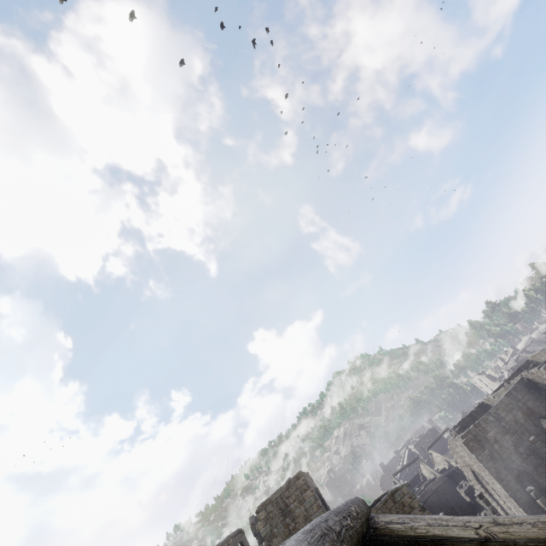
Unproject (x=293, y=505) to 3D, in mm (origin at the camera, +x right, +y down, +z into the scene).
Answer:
(1444, 16739, 19656)

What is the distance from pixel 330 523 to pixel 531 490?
30.5m

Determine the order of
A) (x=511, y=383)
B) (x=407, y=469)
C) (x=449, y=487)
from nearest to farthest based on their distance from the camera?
1. (x=511, y=383)
2. (x=449, y=487)
3. (x=407, y=469)

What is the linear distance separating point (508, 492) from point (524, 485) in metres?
1.69

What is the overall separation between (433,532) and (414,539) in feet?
1.00

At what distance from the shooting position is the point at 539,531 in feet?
12.3

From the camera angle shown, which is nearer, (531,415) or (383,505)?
(383,505)

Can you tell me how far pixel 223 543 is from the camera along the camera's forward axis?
29297 mm

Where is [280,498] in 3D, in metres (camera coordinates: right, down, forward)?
(0.53, 16.56, 20.03)

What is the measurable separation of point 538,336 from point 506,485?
59211 millimetres

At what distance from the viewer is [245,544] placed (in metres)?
30.8

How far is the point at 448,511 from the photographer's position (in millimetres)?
30188

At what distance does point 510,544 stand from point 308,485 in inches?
798

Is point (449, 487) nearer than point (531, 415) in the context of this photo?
No

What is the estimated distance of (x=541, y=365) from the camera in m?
26.7

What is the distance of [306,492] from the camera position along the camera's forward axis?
19875 millimetres

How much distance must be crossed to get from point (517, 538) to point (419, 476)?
52.8m

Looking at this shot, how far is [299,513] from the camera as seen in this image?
19.3 metres

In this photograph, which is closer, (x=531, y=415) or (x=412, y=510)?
(x=412, y=510)

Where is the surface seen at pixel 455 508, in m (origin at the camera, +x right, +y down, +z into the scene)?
(20.19, 26.06, 30.27)

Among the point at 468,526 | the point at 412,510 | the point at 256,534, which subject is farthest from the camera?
the point at 256,534

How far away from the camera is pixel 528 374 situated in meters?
28.0

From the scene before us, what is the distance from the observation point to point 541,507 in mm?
22734
